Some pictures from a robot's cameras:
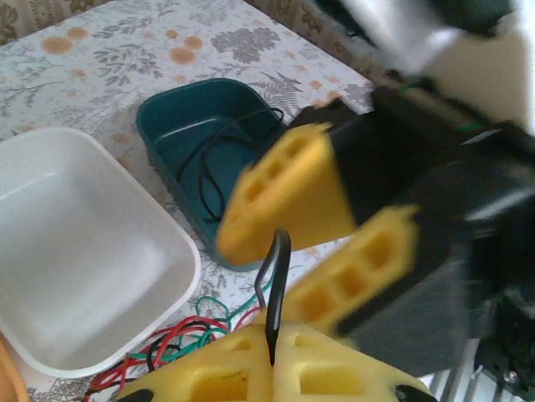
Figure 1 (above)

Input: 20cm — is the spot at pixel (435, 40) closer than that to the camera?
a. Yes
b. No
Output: a.
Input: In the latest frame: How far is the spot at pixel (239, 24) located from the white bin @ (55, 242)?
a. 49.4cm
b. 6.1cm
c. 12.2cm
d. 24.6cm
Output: a.
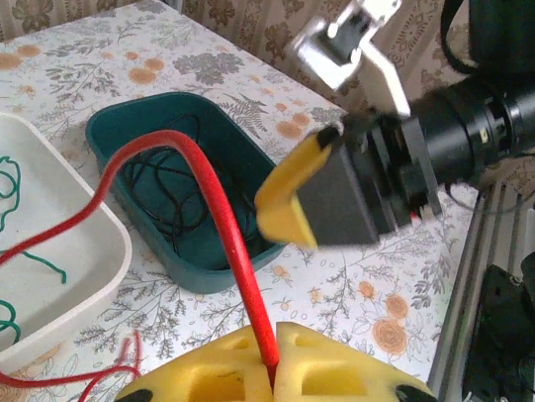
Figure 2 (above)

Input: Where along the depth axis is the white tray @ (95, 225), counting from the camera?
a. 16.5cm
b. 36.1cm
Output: b.
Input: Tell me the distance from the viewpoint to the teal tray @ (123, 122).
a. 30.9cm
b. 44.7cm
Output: b.
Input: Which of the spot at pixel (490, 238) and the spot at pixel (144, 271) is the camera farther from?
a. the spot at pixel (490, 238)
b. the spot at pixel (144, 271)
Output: a.
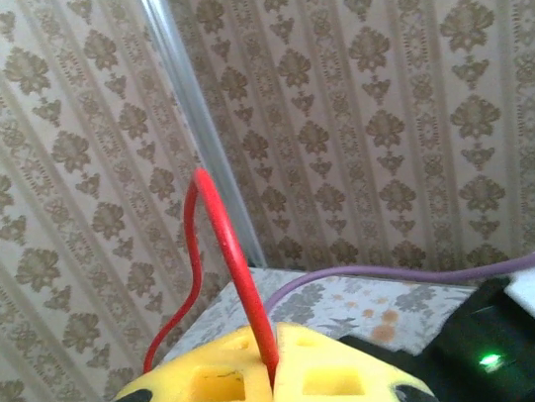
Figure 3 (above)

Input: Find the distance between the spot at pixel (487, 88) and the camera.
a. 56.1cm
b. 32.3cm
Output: a.
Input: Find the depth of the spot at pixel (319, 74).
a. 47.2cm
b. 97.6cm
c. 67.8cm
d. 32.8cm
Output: c.
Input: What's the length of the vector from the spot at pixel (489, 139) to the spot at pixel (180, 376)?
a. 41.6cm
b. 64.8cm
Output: b.
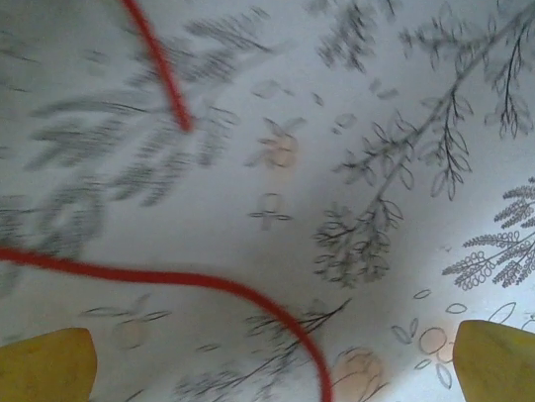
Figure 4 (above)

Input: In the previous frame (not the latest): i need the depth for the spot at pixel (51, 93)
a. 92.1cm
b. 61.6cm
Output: b.
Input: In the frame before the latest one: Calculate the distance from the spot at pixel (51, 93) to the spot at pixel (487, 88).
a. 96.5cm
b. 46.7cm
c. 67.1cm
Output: c.
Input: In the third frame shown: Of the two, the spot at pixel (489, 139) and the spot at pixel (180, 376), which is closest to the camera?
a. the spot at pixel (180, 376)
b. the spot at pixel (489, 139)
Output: a.
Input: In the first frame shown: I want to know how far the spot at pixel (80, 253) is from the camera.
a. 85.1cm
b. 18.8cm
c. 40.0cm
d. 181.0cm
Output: c.
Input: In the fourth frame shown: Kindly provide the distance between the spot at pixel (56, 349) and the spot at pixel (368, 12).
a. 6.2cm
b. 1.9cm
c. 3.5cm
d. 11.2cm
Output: d.
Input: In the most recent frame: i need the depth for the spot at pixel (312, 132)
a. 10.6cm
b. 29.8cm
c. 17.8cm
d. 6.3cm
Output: a.
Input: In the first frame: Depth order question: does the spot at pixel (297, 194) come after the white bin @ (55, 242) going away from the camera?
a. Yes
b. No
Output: b.
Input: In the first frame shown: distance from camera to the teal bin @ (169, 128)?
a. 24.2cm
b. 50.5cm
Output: b.
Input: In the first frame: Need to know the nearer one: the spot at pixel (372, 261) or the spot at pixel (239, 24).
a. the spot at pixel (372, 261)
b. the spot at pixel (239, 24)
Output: a.
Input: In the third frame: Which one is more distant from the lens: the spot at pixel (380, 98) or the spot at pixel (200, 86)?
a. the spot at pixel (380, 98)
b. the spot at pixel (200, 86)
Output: b.
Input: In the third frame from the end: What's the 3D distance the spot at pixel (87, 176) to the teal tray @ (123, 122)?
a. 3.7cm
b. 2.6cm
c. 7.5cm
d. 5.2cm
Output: c.
